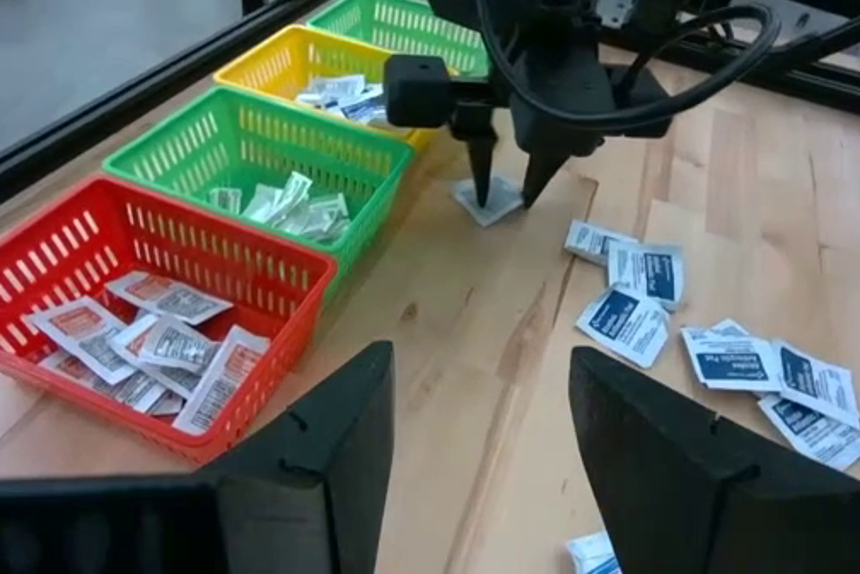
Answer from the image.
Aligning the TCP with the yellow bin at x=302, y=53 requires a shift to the left.
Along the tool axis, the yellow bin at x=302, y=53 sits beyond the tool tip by 40.0 cm.
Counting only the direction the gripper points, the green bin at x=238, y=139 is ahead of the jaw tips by 30.8 cm.
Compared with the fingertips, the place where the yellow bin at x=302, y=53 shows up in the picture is higher.
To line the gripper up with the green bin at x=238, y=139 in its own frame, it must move 1.0 cm up.
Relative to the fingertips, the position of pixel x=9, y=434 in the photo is lower.
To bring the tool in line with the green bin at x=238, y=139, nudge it left.
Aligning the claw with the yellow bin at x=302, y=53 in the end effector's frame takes 12.5 cm left and 7.0 cm up.
